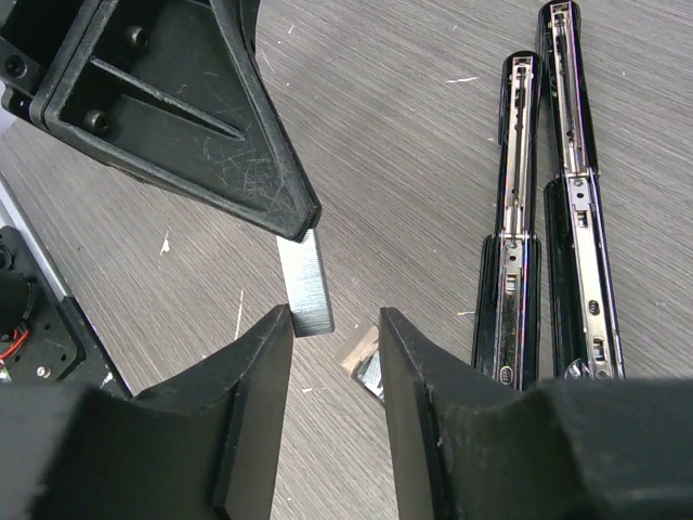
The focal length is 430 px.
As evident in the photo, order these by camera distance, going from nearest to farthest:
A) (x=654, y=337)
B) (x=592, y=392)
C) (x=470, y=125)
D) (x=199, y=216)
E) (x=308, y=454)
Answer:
(x=592, y=392) < (x=654, y=337) < (x=308, y=454) < (x=470, y=125) < (x=199, y=216)

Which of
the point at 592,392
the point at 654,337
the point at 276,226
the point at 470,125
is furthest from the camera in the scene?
the point at 470,125

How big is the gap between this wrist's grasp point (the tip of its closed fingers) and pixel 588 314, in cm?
16.7

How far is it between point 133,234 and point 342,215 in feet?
0.685

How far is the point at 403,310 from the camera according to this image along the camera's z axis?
0.300m

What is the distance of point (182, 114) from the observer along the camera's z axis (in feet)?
0.433

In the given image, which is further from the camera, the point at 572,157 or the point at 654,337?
the point at 572,157

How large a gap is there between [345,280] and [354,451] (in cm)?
11.9

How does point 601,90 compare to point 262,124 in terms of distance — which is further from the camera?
point 601,90

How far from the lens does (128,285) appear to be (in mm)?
386

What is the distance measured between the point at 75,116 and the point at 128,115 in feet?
0.050

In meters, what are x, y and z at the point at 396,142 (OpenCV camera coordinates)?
(0.045, -0.099, 0.343)

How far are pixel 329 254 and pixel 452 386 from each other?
25.6cm

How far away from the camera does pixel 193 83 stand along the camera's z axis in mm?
134

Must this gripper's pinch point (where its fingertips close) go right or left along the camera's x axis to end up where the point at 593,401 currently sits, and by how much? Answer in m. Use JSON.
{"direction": "right", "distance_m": 0.022}

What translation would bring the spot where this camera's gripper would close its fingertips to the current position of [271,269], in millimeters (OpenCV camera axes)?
(-54, -14, 194)

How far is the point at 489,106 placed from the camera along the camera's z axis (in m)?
0.327

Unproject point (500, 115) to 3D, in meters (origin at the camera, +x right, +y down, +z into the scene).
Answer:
(0.118, -0.110, 0.311)

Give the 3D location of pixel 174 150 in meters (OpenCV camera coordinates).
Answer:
(-0.052, -0.036, 0.133)

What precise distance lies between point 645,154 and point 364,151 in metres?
0.198

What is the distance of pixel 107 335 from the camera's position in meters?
0.376

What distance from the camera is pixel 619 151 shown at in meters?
0.286

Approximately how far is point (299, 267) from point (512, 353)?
16.4cm

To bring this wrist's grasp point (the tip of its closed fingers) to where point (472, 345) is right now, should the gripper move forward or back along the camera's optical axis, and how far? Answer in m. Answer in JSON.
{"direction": "forward", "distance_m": 0.129}

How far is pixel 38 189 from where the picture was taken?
468 mm

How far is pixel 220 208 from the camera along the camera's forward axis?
13.0 centimetres

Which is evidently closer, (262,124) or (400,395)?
(400,395)
